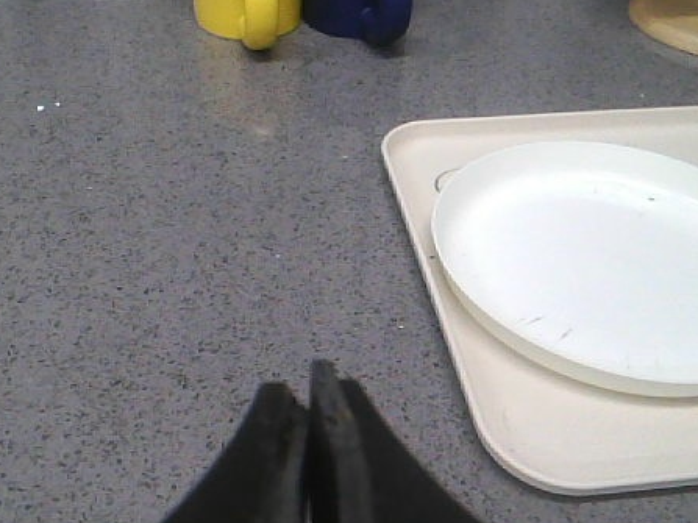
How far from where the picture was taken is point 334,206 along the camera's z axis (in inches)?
17.17

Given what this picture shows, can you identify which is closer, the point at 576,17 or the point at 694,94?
the point at 694,94

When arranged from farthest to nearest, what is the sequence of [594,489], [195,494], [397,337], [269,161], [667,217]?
1. [269,161]
2. [667,217]
3. [397,337]
4. [594,489]
5. [195,494]

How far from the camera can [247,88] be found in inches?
21.18

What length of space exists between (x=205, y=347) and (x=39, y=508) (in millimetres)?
98

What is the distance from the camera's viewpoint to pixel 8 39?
22.76 inches

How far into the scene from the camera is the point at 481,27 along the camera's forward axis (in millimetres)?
633

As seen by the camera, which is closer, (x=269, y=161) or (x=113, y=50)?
(x=269, y=161)

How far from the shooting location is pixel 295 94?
0.53 m

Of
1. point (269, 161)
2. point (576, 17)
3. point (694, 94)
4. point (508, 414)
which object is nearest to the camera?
point (508, 414)

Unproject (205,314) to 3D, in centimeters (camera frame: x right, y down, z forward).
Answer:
(-6.9, 2.6, 36.4)

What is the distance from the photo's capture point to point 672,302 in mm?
384

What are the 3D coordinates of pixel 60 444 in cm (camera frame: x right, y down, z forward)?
(-11.6, 7.4, 30.4)

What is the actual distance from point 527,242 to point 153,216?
0.20 metres

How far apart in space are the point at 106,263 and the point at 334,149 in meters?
0.17

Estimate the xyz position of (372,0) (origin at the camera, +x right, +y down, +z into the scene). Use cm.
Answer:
(1.7, -19.6, 57.8)

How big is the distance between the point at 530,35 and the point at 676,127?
15.9cm

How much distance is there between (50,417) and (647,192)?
13.36 inches

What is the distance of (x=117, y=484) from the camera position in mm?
292

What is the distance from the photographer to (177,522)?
0.08 m

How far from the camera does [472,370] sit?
0.34m

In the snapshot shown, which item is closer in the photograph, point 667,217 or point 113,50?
point 667,217
